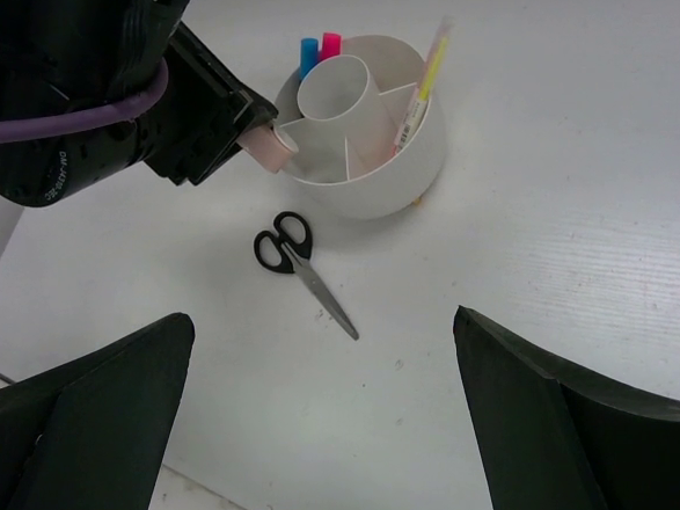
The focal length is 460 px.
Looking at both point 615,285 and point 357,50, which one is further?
point 357,50

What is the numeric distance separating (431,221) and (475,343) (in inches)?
11.87

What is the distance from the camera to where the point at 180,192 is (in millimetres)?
562

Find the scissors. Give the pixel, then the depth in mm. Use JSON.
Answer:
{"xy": [295, 259], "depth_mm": 458}

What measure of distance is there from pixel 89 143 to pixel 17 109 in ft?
0.091

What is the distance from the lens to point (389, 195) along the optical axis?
1.251ft

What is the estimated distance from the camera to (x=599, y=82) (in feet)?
1.318

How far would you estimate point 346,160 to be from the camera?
361 mm

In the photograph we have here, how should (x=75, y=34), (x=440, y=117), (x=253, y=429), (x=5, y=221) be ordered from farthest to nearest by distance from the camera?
1. (x=5, y=221)
2. (x=253, y=429)
3. (x=440, y=117)
4. (x=75, y=34)

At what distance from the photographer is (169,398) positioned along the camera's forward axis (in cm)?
12.9

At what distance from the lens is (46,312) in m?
0.588

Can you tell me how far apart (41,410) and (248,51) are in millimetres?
607

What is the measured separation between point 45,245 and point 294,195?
0.396 metres

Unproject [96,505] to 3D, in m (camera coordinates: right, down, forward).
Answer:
(-0.049, 0.051, 0.090)

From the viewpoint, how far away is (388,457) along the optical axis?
1.198ft

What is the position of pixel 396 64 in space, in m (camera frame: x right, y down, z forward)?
(0.049, -0.166, 0.399)

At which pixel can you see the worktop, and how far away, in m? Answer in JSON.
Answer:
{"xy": [568, 212], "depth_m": 0.375}

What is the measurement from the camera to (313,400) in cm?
40.6

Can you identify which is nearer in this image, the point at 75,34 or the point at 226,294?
the point at 75,34
